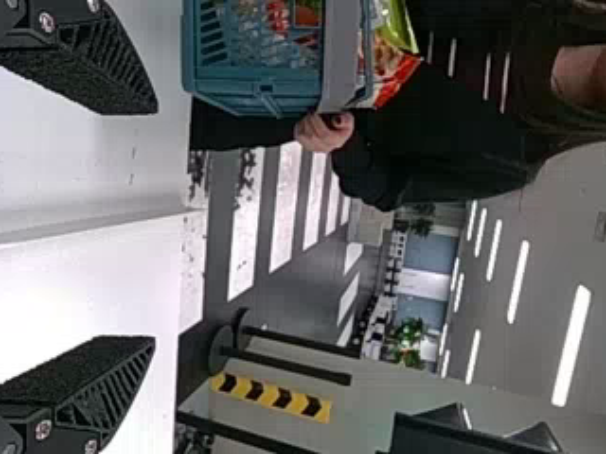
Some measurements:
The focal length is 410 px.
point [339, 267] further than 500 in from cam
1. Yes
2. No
2. No
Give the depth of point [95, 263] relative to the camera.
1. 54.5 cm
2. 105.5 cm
1. 54.5 cm
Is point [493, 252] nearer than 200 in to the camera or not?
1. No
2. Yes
1. No
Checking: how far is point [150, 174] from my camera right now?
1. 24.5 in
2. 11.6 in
1. 24.5 in
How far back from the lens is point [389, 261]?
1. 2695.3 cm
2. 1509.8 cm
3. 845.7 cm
2. 1509.8 cm
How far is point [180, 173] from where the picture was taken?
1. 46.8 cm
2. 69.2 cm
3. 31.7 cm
2. 69.2 cm
